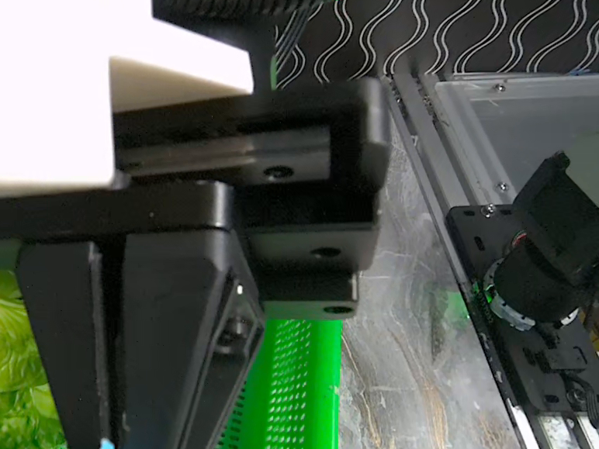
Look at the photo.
How far does the spot at pixel 13,395 sit from the spot at pixel 457,52? (Unit: cm) Roughly 64.0 cm in a straight line.
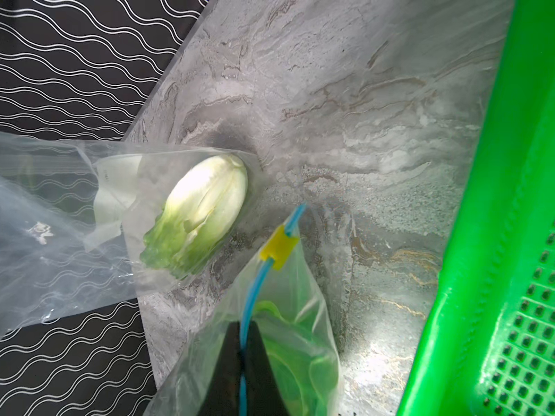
How far does the spot at pixel 305,133 sit from the spot at pixel 155,129? (Unit: cm) Roughly 36.2 cm in a straight line.
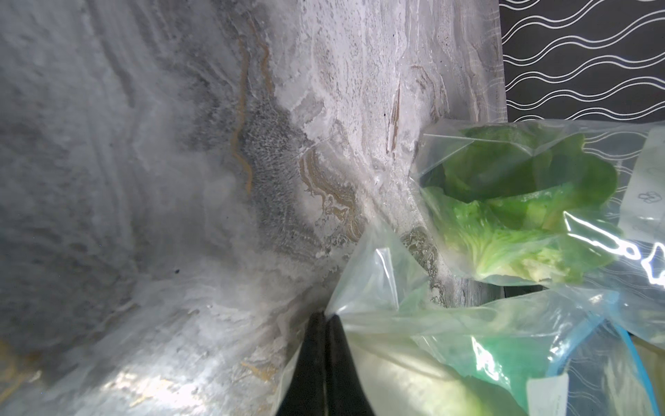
How far does the spot at pixel 181,337 sit from the spot at pixel 186,357? (Unit: cm) Roughly 1.0 cm in a straight line.
